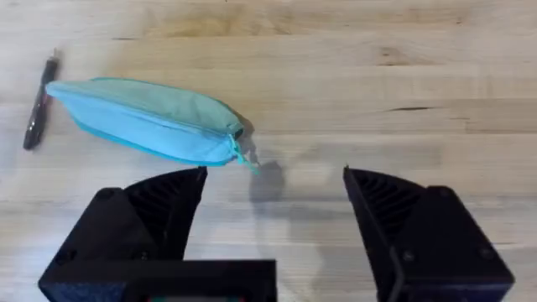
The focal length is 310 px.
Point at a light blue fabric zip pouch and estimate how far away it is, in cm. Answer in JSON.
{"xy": [164, 120], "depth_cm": 32.4}
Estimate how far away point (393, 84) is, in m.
0.407
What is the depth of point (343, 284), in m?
0.394
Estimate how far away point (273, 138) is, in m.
0.411
